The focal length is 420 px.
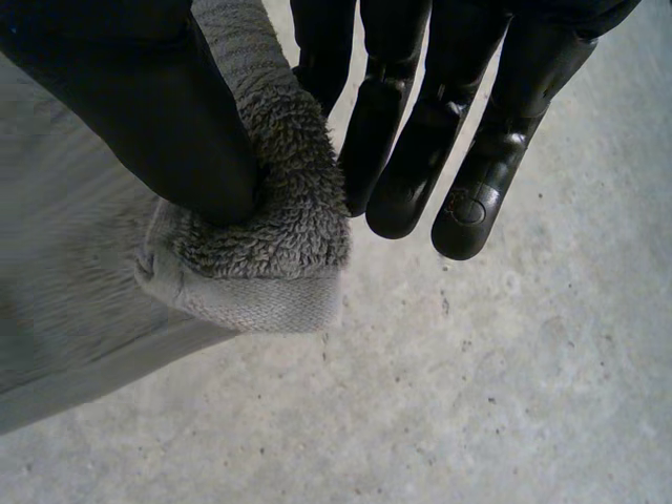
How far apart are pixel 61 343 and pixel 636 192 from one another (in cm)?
106.2

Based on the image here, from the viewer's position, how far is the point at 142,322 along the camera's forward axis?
19.27 inches

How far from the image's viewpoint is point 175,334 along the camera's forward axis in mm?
504

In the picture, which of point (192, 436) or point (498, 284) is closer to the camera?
point (192, 436)

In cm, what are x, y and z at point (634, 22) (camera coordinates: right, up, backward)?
(69.5, 52.0, -94.3)

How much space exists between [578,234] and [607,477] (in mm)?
445

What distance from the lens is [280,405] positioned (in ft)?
1.776

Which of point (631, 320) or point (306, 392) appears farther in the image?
point (631, 320)

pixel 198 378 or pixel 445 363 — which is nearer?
pixel 198 378

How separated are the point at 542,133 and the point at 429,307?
42.4 cm

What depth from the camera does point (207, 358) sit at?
515mm

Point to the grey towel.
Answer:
(252, 263)

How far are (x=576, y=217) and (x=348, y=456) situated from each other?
61.4cm

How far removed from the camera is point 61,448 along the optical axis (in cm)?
44.7

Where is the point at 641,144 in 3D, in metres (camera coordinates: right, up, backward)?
(0.678, 0.229, -0.899)

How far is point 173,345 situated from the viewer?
1.648ft

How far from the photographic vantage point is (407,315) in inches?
24.78

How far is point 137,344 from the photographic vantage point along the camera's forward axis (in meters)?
0.487
